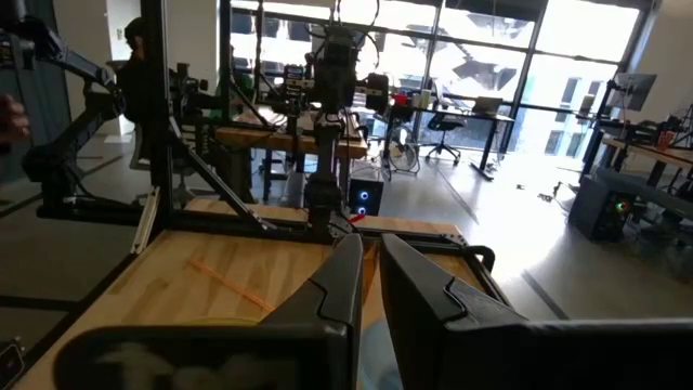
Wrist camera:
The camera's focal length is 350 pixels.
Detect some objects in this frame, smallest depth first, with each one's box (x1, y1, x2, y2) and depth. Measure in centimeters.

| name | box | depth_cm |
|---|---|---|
| clear plastic bowl | [358, 318, 403, 390] | 52.0 |
| wooden desk | [14, 199, 482, 390] | 62.6 |
| wooden desk | [215, 107, 368, 202] | 168.3 |
| wooden desk | [602, 138, 693, 186] | 252.4 |
| black computer tower | [348, 161, 383, 216] | 258.0 |
| black computer tower | [568, 177, 636, 242] | 295.9 |
| computer monitor | [607, 73, 657, 112] | 333.3 |
| black standing desk | [382, 106, 514, 181] | 416.7 |
| computer monitor | [472, 96, 502, 115] | 420.1 |
| black office chair | [420, 113, 466, 166] | 426.0 |

